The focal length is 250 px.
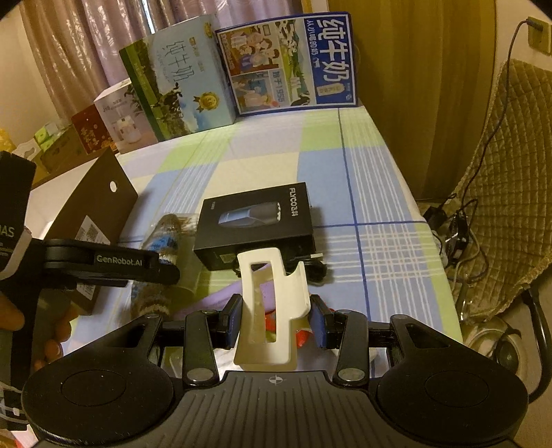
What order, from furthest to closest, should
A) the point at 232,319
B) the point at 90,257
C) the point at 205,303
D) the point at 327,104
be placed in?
the point at 327,104 → the point at 205,303 → the point at 90,257 → the point at 232,319

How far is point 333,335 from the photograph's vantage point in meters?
0.094

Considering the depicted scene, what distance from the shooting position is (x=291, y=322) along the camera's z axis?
0.126 metres

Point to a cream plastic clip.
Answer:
(273, 293)

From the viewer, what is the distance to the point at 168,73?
431 millimetres

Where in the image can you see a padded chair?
(500, 193)

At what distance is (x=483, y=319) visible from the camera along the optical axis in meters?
0.313

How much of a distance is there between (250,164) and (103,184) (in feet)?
0.797

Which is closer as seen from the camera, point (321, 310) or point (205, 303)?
point (321, 310)

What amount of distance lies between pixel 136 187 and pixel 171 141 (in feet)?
0.573

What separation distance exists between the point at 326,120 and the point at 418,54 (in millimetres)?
342

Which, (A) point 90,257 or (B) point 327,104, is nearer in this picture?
(A) point 90,257

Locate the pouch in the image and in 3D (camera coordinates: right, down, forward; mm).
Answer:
(166, 238), at (-114, 0, 255)

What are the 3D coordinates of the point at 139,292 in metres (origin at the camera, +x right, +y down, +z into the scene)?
(-0.134, 0.053, 0.227)

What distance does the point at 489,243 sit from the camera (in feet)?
1.778

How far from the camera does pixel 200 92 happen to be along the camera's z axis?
476 millimetres

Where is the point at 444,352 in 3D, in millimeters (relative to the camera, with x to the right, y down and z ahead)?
(50, 33, 59)

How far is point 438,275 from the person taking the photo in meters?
0.229

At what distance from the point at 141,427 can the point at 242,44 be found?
23.11 inches

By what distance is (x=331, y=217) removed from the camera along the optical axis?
0.308 meters
